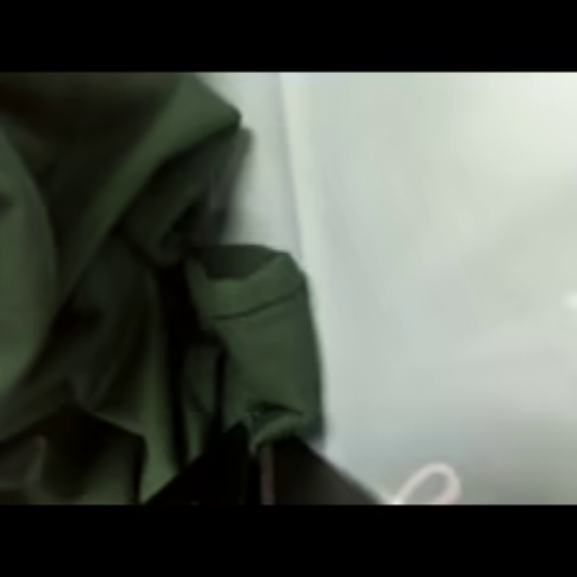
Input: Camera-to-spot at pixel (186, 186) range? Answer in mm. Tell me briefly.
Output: 150mm from the camera.
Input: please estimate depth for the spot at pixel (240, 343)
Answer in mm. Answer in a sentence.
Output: It's about 141mm away.
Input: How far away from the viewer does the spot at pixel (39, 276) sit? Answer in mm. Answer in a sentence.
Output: The camera is 126mm from the spot at pixel (39, 276).
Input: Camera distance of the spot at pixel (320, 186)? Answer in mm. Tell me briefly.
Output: 134mm from the camera.
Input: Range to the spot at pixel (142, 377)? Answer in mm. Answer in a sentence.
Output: The depth is 152mm.
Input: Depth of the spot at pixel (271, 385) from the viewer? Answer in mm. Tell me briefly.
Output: Approximately 140mm.
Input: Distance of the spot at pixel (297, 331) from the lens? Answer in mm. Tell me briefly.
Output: 143mm.
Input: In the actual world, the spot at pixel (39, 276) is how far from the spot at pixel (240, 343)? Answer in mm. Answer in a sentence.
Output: My estimate is 48mm.
